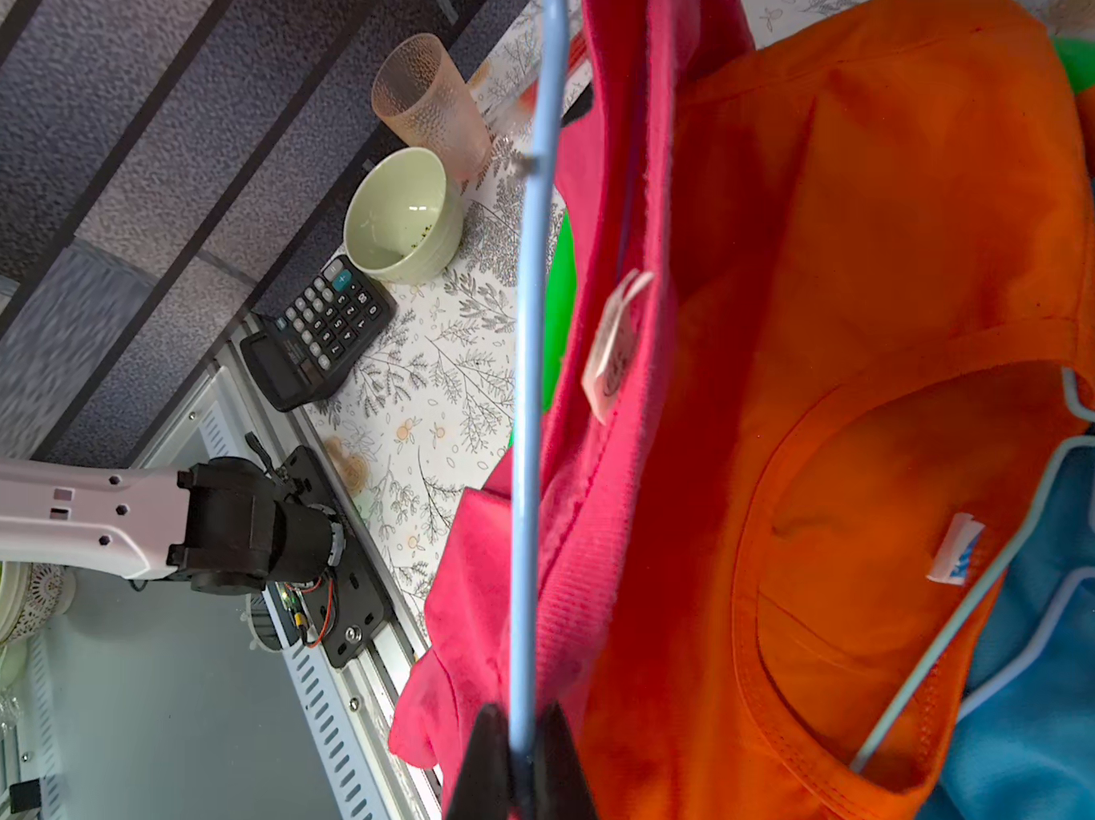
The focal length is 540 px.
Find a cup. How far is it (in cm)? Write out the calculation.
Location: (426, 99)
Endpoints: (398, 136), (471, 91)
Apparent size = √((471 - 398)² + (136 - 91)²) = 86 px
Real size ≈ 7.4 cm
Distance = focal length · real size / apparent size = 540 · 7.4 / 86 = 46.5 cm
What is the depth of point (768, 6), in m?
0.42
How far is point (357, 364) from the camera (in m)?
0.54
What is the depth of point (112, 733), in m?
0.57
